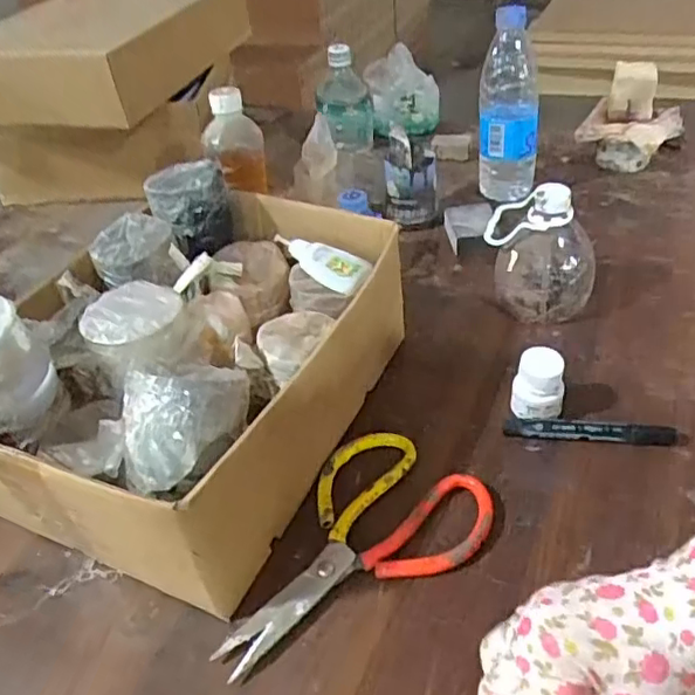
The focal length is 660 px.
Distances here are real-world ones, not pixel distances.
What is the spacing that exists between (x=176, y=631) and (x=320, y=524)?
0.117m

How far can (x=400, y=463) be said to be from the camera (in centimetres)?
50.6

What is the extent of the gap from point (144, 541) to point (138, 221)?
282mm

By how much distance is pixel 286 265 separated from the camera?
58.6 centimetres

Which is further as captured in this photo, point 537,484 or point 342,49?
point 342,49

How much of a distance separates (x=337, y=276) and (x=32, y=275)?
413 millimetres

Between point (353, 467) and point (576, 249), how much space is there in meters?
0.286

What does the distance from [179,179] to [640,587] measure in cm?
46.6

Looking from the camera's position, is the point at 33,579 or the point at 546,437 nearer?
the point at 33,579

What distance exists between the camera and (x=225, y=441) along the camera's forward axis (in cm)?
40.2

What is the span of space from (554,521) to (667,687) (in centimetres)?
17.8

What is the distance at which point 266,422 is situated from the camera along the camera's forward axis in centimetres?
40.7

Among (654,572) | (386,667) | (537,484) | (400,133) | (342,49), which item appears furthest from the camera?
(342,49)

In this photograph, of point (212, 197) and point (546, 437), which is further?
point (212, 197)

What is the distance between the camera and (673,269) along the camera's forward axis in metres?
0.665

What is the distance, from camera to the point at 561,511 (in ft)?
1.574

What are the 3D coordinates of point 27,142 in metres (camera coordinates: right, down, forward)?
(-0.396, -0.254, 0.819)

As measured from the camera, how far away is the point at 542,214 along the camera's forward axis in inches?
22.79

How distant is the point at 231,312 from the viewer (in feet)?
1.770

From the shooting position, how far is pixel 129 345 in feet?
1.452

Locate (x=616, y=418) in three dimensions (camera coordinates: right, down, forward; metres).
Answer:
(0.217, 0.057, 0.533)

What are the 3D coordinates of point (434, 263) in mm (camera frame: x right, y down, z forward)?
(95, -91, 722)

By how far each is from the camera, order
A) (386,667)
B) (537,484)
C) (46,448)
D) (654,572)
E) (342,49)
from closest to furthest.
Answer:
(654,572)
(386,667)
(46,448)
(537,484)
(342,49)
